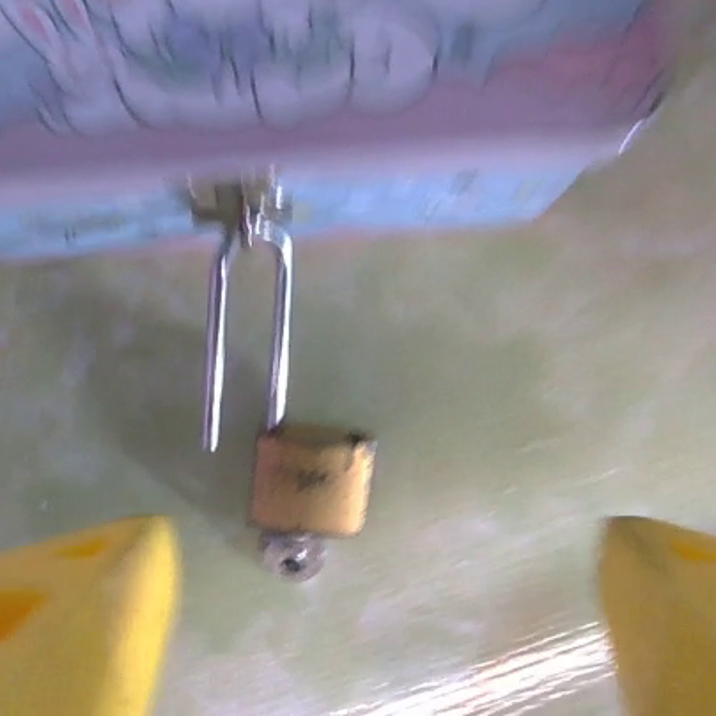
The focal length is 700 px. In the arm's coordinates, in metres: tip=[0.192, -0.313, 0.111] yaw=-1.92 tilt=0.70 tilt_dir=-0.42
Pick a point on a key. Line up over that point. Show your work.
Key: at (287, 557)
Spot straight below the gripper: (367, 468)
Offset right in the picture ≈ -0.021 m
Offset up in the picture ≈ -0.025 m
Picture right, in the arm's axes = (cos(yaw), sin(yaw)) = (cos(-1.92), sin(-1.92)) = (-0.342, -0.940)
Picture up, in the arm's axes = (-sin(yaw), cos(yaw)) = (0.940, -0.342)
Move = offset right × picture right + offset up × picture up = -0.021 × (-0.342, -0.940) + (-0.025) × (0.940, -0.342) = (-0.016, 0.028) m
Target = tip + move = (0.192, -0.313) + (-0.016, 0.028) = (0.176, -0.285) m
Distance to move = √((-0.016)² + 0.028²) = 0.032 m
Lined up already (within 0.02 m)? 0.032 ≥ 0.02, so no
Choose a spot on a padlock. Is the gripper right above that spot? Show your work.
Padlock: at (314, 479)
Spot straight below the gripper: (367, 468)
Offset right in the picture ≈ -0.013 m
Offset up in the picture ≈ -0.003 m
Picture right, in the arm's axes = (cos(yaw), sin(yaw)) = (cos(-1.92), sin(-1.92)) = (-0.342, -0.940)
Picture up, in the arm's axes = (-sin(yaw), cos(yaw)) = (0.940, -0.342)
Move = offset right × picture right + offset up × picture up = -0.013 × (-0.342, -0.940) + (-0.003) × (0.940, -0.342) = (0.002, 0.013) m
Target = tip + move = (0.192, -0.313) + (0.002, 0.013) = (0.194, -0.300) m
Distance to move = √(0.002² + 0.013²) = 0.013 m
Lined up (within 0.02 m)? 0.013 < 0.02, so yes
